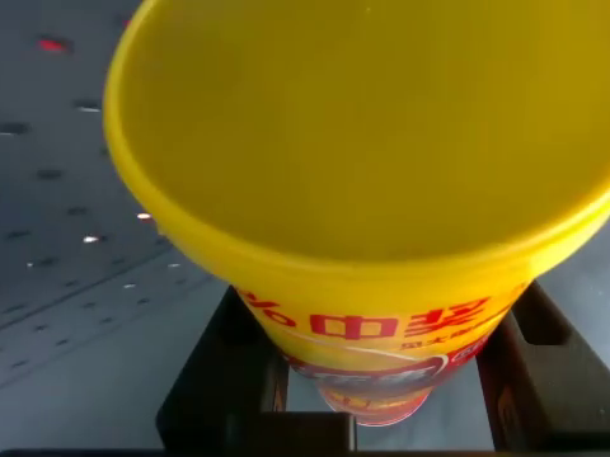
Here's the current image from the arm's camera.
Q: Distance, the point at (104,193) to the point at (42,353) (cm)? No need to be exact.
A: 12 centimeters.
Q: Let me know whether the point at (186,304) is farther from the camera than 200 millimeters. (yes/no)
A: Yes.
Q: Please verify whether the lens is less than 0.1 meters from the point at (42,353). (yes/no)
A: No.
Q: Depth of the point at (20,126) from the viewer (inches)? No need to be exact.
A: 7 inches.
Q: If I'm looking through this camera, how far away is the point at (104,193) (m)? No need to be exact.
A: 0.22 meters.
